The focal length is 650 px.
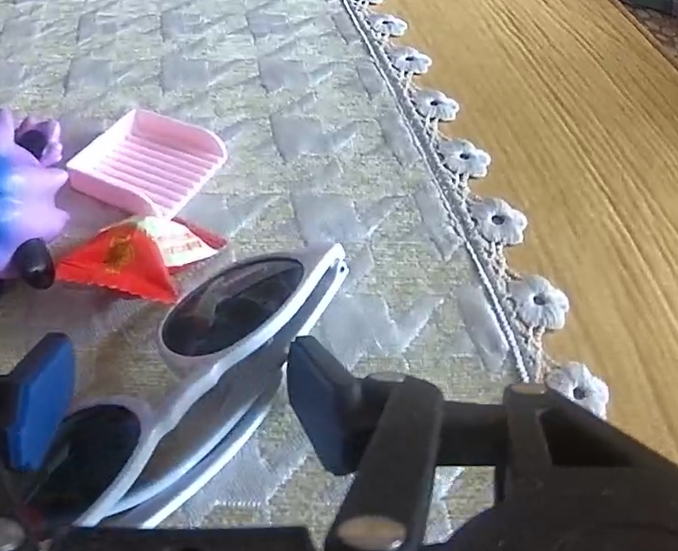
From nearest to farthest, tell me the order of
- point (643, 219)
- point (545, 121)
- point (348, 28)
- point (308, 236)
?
point (308, 236), point (643, 219), point (545, 121), point (348, 28)

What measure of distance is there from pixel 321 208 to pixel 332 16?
0.468 feet

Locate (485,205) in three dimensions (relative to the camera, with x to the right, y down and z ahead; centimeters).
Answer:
(5.3, -2.4, 22.8)

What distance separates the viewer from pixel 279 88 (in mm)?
265

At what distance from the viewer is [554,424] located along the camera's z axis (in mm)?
90

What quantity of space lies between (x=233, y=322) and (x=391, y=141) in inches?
4.99

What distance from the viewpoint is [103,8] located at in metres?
0.304

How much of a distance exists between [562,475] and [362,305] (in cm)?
12.6

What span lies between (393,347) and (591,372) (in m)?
0.063

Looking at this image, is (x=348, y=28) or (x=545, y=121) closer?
(x=545, y=121)

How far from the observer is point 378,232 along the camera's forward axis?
0.704 ft

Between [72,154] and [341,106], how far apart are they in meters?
0.110

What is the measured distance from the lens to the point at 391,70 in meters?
0.280

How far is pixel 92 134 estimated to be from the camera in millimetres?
236

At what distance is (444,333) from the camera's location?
0.191 meters

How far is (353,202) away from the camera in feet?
0.734

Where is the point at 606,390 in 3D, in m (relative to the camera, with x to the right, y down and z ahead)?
(0.082, 0.036, 0.182)

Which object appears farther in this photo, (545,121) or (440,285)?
(545,121)

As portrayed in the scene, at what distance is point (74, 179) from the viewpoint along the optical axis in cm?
20.9

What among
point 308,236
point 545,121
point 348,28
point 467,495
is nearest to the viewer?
point 467,495

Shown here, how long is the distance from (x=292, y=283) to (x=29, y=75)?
0.192 metres

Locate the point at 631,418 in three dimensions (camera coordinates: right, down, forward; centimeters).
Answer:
(8.9, 4.4, 17.6)
